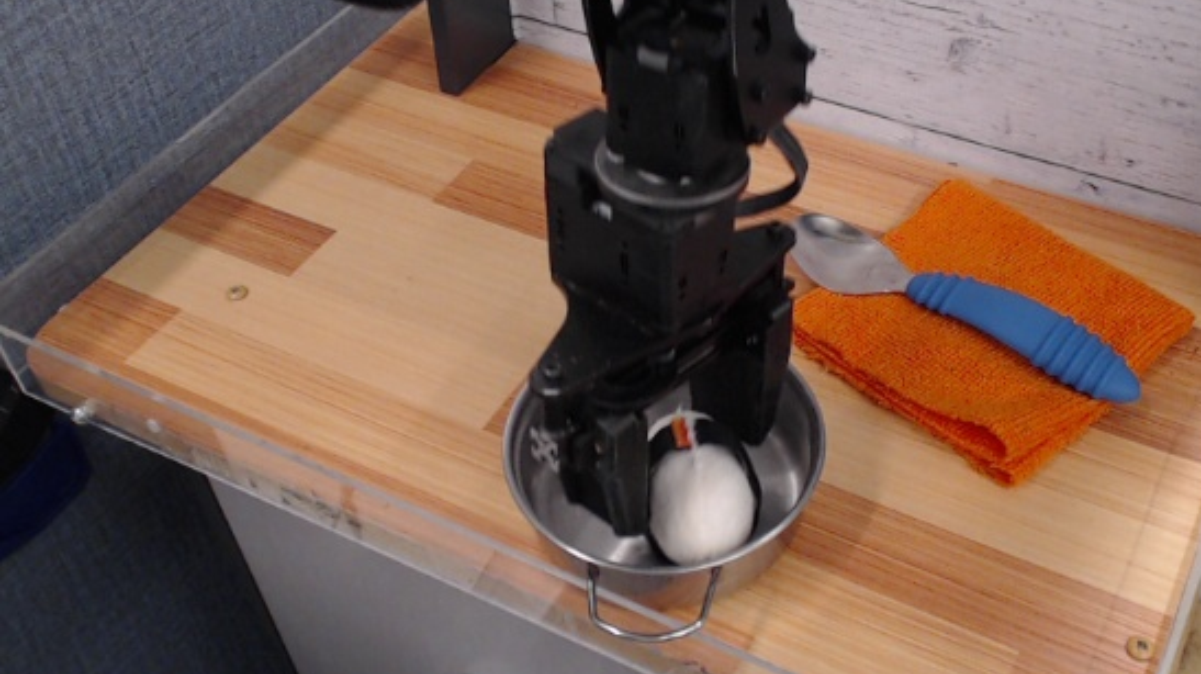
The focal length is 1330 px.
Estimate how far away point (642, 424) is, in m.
0.359
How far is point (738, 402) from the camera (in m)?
0.417
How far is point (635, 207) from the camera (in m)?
0.334
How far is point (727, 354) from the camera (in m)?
0.415
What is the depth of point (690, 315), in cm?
36.1
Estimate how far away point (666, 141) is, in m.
0.329
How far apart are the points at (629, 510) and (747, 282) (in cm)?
7.3
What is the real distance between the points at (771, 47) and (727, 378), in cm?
12.6
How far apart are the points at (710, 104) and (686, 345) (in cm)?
8.6
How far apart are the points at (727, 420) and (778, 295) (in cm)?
5.0
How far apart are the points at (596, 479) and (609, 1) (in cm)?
13.6
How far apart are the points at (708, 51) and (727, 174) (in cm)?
3.4
